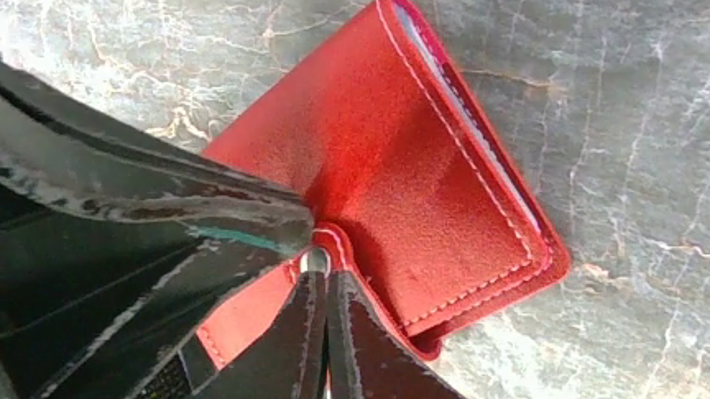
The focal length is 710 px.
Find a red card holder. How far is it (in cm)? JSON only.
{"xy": [365, 132], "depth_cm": 17.0}
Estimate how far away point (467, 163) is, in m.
0.159
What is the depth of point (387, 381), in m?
0.087
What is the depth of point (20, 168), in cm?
8.9
